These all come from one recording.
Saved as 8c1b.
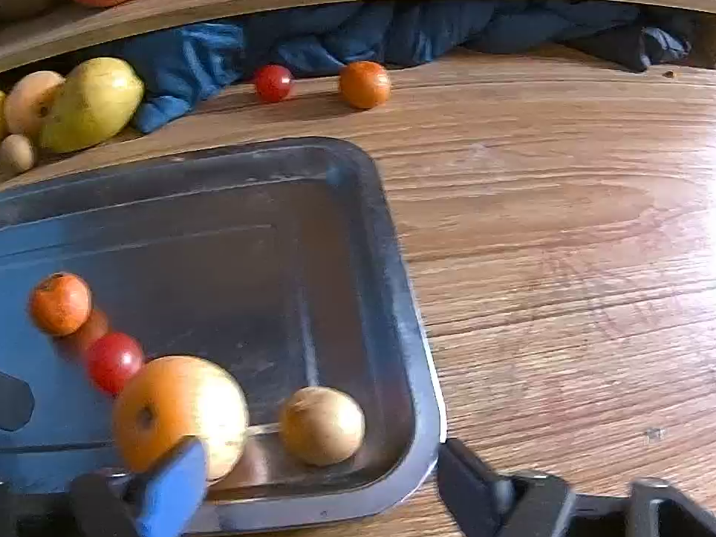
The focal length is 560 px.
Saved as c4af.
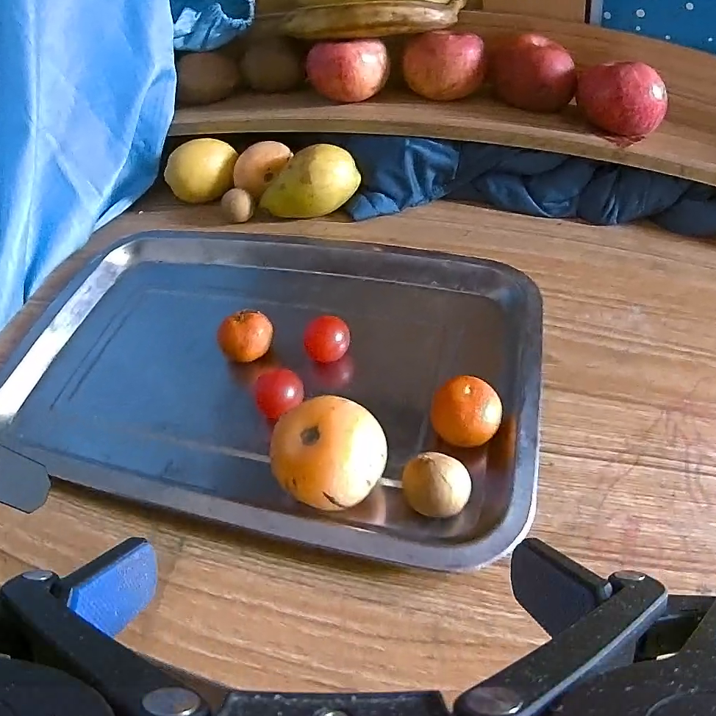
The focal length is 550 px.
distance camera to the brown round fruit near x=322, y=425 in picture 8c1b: 182 millimeters
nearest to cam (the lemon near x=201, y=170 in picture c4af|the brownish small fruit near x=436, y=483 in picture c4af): The brownish small fruit
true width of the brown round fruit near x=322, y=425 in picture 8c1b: 31 millimeters
